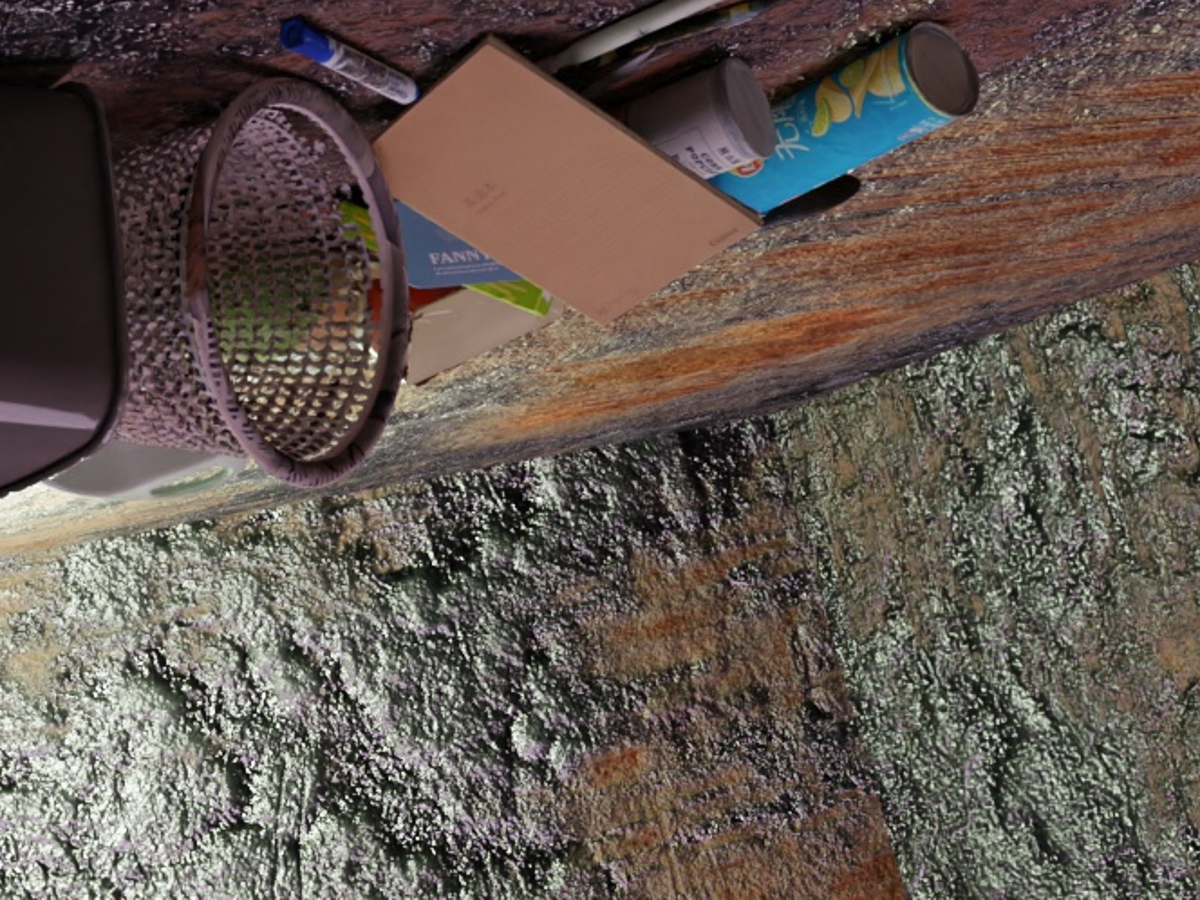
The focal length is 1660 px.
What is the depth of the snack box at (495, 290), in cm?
118.5
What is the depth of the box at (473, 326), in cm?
128.2
